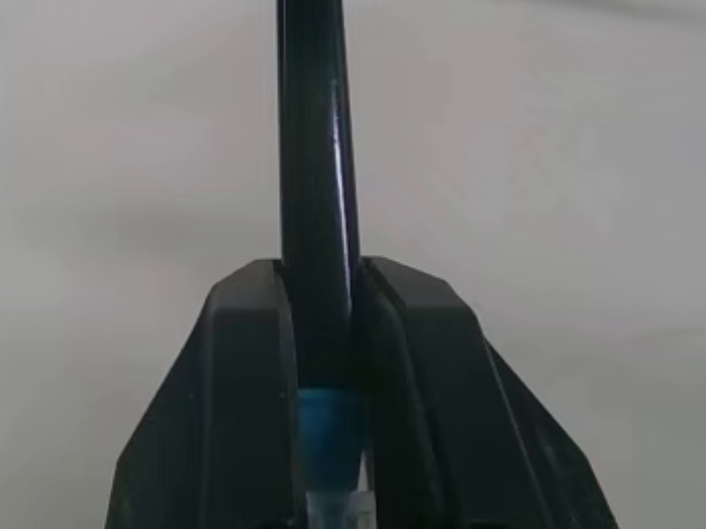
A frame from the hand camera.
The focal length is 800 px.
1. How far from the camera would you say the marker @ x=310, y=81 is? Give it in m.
0.101 m.
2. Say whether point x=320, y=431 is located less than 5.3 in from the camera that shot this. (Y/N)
Y.
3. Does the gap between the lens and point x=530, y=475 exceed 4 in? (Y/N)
N.
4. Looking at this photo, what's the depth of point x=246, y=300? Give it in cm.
8.1 cm.
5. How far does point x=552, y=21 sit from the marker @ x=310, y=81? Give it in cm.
18.2 cm.
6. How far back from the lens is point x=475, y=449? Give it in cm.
6.6 cm.
